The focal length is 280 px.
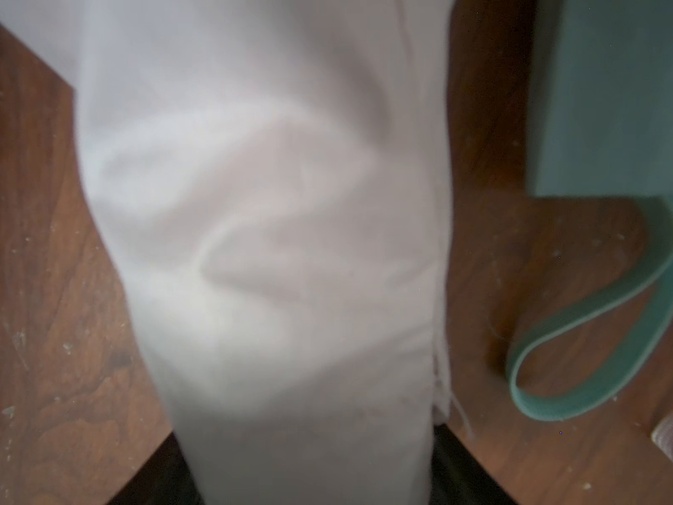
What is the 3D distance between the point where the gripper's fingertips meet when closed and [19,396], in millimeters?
111

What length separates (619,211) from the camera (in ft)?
0.281

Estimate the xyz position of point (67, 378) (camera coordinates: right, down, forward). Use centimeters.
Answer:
(-9.7, 4.2, 9.5)

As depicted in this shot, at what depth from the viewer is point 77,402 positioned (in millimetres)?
98

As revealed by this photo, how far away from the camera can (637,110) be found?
0.174ft

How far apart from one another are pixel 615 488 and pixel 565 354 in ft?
0.197

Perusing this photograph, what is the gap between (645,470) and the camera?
0.110 meters

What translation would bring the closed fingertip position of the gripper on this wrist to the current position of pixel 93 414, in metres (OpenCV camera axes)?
(-0.085, 0.007, 0.004)

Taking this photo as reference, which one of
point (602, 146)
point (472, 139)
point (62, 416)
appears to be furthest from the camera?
point (62, 416)

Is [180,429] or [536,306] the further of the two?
[536,306]

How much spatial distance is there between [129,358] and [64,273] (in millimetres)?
33

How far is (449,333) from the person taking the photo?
0.308 ft

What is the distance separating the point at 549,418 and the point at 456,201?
0.228 ft

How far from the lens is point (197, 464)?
68mm

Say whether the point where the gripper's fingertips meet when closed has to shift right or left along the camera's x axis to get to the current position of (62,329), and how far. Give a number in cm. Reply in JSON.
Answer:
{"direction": "left", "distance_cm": 8.8}

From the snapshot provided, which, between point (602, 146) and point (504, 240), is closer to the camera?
point (602, 146)

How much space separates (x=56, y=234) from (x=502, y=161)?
0.133 m

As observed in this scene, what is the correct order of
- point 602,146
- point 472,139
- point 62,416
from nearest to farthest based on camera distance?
point 602,146, point 472,139, point 62,416

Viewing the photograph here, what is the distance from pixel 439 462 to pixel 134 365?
9.9cm

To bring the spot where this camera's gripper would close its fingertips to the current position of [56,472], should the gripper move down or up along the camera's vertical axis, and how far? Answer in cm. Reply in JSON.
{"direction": "down", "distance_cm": 3.3}

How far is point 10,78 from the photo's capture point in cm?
6.9

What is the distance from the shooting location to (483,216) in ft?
0.277

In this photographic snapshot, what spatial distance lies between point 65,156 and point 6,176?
0.81 inches

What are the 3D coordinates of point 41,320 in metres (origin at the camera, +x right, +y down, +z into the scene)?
(-0.100, 0.022, 0.089)

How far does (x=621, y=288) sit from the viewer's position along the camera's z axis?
9.1 cm

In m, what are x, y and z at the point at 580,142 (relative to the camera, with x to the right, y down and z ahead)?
(0.044, -0.019, 0.055)
